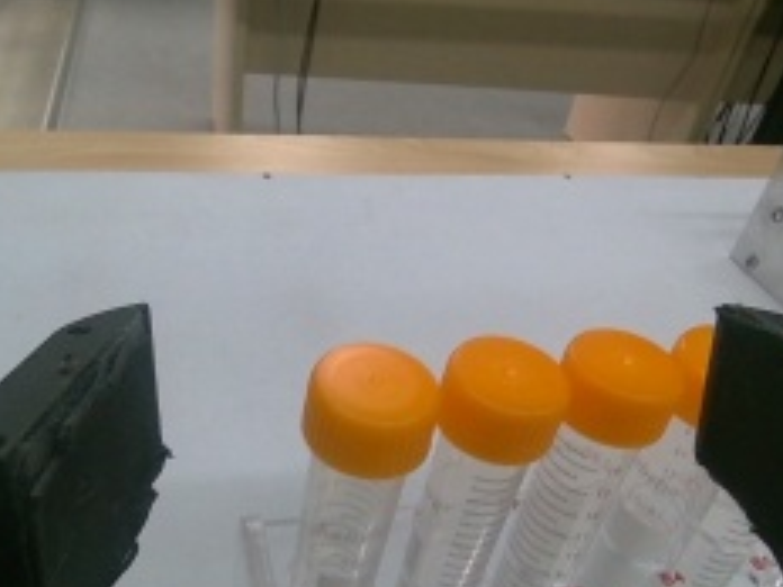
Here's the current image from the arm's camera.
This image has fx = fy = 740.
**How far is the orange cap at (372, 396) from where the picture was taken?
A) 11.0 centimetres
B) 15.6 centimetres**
A

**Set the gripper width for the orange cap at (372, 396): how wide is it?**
2.0 centimetres

